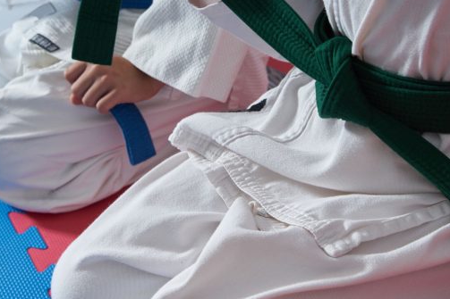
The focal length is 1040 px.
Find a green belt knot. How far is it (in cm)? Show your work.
Pixel: (340, 84)
Edges: (327, 40), (352, 121)
Apparent size = sqrt((352 - 327)^2 + (121 - 40)^2) = 85 px
True size: about 8.0 cm
Distance = focal length * true size / apparent size = 1040 * 8.0 / 85 = 97.9 cm
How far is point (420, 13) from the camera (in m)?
0.942
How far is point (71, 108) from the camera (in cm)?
134.8
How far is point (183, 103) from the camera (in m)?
1.372
